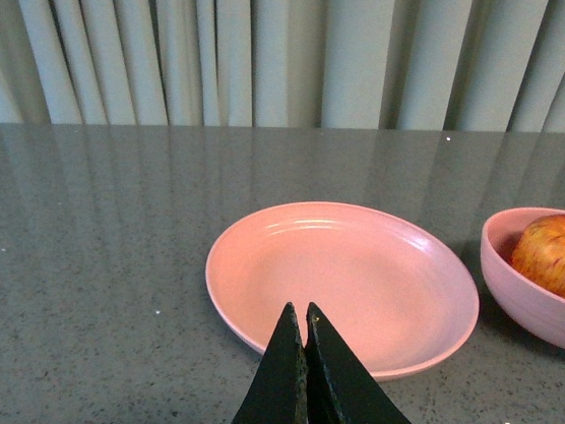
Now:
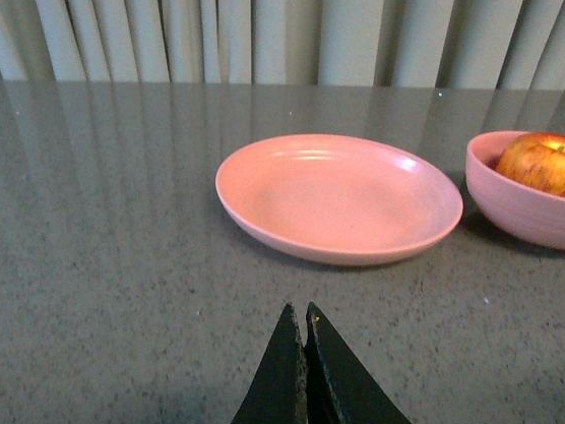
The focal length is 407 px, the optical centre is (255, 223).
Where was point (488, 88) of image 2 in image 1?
[498, 131]
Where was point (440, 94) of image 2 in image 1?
[448, 138]
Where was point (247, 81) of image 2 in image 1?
[247, 124]
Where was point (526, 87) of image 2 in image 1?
[539, 129]
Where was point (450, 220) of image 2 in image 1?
[465, 324]
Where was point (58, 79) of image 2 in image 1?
[54, 122]
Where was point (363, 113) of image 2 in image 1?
[367, 163]
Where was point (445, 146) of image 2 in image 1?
[455, 207]
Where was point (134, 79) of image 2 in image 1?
[131, 122]
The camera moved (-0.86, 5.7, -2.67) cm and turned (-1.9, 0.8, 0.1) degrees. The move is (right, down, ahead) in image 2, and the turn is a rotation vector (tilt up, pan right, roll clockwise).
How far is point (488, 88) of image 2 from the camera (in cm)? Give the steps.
Match in image 1: (498, 131)
Lens distortion: small
Without the rotation = (498, 131) rotated by (1.9, -0.8, -0.1) degrees = (492, 117)
Disparity in y = 117 − 88 = 29 px
Pixels from centre = 117 − 223 = -106 px
Depth = (focal length × move down − pixels from centre × move ahead) ÷ disparity = (407 × 5.7 − (-106) × (-2.67)) ÷ 29 = (2319.9 − 283.02) ÷ 29 = 2036.88 ÷ 29 = 70.2 cm
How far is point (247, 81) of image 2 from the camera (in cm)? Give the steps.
Match in image 1: (247, 124)
Lens distortion: small
Without the rotation = (247, 124) rotated by (1.9, -0.8, -0.1) degrees = (241, 110)
Disparity in y = 110 − 81 = 29 px
Pixels from centre = 110 − 223 = -113 px
Depth = (focal length × move down − pixels from centre × move ahead) ÷ disparity = (407 × 5.7 − (-113) × (-2.67)) ÷ 29 = (2319.9 − 301.71) ÷ 29 = 2018.19 ÷ 29 = 69.6 cm
